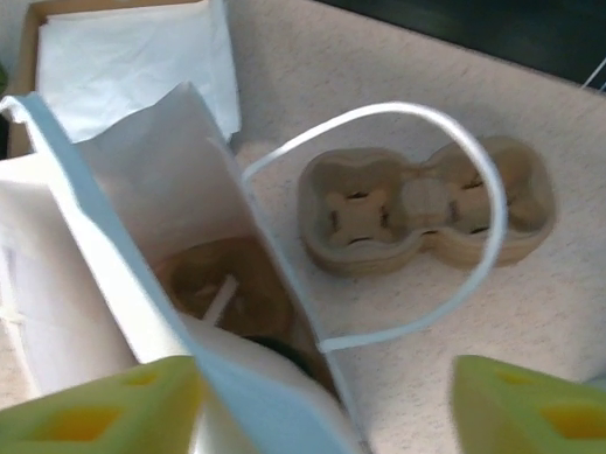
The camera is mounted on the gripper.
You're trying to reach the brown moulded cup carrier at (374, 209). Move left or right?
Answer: Right.
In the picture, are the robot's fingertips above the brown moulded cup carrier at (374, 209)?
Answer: No.
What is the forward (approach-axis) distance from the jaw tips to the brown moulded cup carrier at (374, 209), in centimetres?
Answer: 31.5 centimetres.
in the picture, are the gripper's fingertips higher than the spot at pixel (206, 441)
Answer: Yes.
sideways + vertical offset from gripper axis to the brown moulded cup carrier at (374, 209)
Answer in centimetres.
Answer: 5.1 centimetres right, then 11.9 centimetres down.
